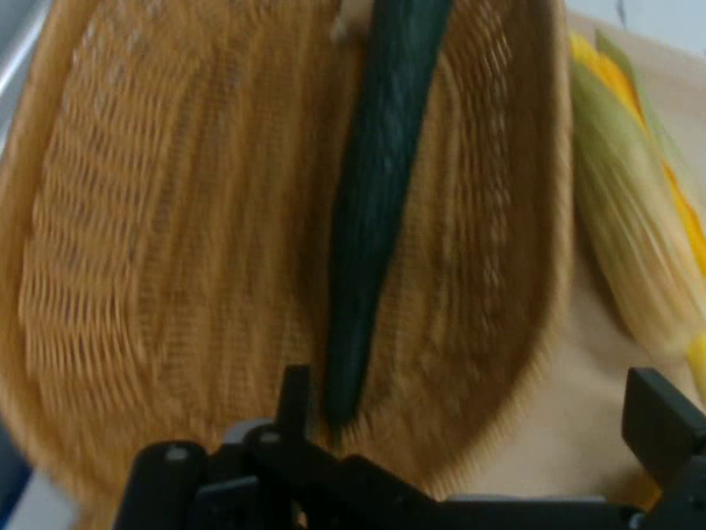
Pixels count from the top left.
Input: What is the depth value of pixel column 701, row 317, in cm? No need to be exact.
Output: Approx. 31 centimeters
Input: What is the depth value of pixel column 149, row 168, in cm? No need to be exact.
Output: Approx. 38 centimeters
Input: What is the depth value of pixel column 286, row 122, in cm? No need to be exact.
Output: Approx. 40 centimeters
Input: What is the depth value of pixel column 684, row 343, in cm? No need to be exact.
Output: Approx. 32 centimeters
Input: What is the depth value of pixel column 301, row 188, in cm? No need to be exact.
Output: Approx. 38 centimeters
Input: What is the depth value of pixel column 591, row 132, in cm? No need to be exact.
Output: Approx. 35 centimeters
